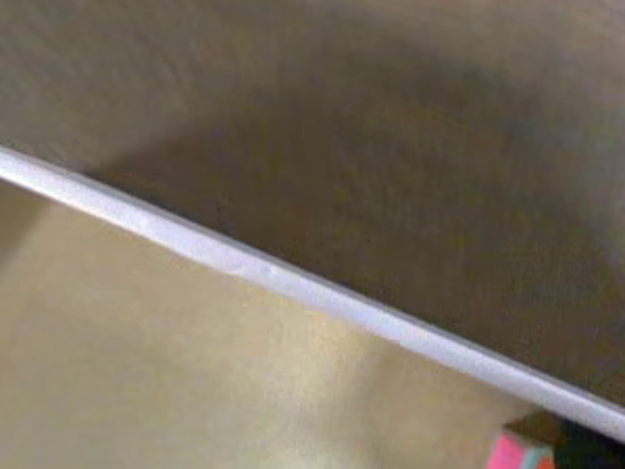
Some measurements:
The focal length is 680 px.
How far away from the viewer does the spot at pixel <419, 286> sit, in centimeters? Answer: The spot at pixel <419, 286> sits about 18 centimeters away.
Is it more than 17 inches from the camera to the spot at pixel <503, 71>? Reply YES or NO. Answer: NO
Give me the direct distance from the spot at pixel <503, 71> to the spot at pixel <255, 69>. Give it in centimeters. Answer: Somewhere around 6 centimeters.
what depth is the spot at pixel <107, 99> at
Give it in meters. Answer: About 0.17 meters.
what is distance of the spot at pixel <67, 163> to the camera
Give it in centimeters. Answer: That's 17 centimeters.
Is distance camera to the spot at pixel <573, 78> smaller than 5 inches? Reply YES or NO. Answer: NO
